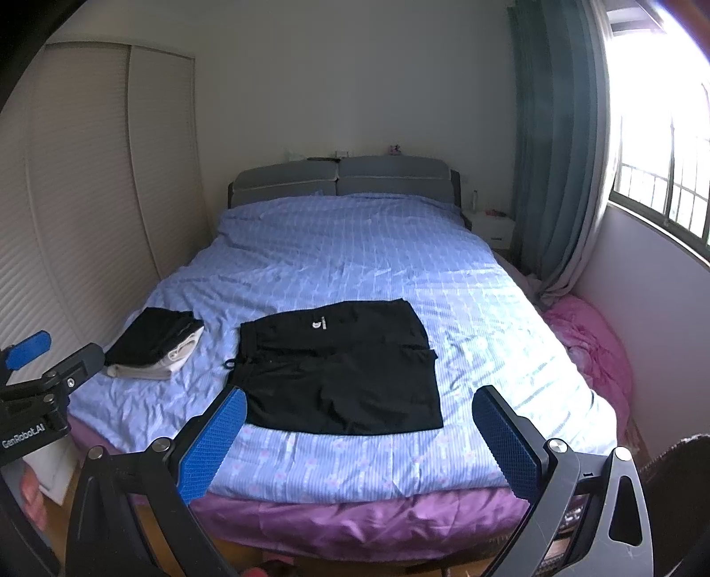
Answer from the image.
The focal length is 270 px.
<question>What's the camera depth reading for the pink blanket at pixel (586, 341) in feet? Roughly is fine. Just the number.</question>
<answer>3</answer>
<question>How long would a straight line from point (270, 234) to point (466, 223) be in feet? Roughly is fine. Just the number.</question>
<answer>5</answer>
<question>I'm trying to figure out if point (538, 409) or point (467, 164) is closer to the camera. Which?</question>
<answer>point (538, 409)</answer>
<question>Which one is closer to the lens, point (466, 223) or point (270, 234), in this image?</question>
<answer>point (270, 234)</answer>
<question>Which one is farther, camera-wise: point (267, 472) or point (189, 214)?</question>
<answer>point (189, 214)</answer>
